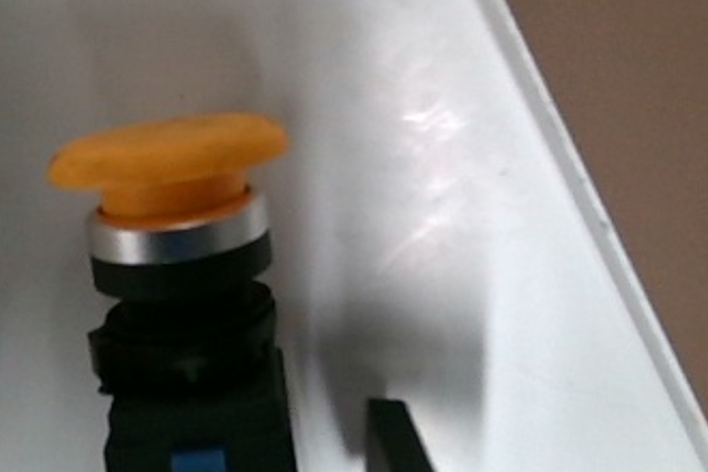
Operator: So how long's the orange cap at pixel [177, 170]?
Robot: Somewhere around 3.3 cm.
